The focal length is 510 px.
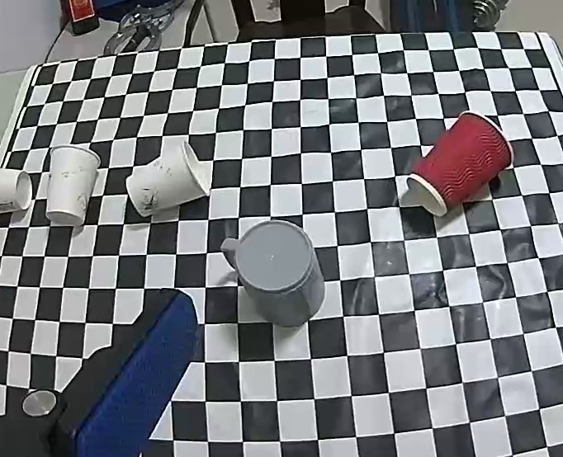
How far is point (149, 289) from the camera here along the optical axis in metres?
0.571

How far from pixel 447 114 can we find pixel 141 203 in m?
0.400

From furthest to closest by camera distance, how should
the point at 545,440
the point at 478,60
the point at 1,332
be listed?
the point at 478,60 → the point at 1,332 → the point at 545,440

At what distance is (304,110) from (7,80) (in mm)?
543

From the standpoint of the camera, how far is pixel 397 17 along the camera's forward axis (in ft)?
5.031

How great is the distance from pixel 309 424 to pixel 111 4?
1.207 m

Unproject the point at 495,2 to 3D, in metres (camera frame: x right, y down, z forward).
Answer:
(0.744, -0.806, 1.565)

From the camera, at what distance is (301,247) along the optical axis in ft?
1.530

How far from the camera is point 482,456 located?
1.432 feet

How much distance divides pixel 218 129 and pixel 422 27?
1129 millimetres

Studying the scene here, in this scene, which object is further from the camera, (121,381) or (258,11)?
(258,11)

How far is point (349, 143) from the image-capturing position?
0.623m

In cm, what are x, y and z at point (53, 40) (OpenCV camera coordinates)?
(-65.6, -47.4, 123.7)

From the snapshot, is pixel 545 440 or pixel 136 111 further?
pixel 136 111

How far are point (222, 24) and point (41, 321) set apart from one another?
116.8 cm

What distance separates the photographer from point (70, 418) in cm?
8.2

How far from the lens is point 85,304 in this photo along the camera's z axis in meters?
0.571

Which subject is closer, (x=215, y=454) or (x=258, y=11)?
(x=215, y=454)

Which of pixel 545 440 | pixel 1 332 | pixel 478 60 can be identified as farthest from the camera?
pixel 478 60

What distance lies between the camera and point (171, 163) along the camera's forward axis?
565 millimetres

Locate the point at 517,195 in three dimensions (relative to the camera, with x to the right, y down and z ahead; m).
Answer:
(0.277, -0.035, 0.556)

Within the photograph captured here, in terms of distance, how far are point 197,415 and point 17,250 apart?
0.325 m

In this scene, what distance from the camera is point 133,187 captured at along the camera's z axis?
1.886 feet
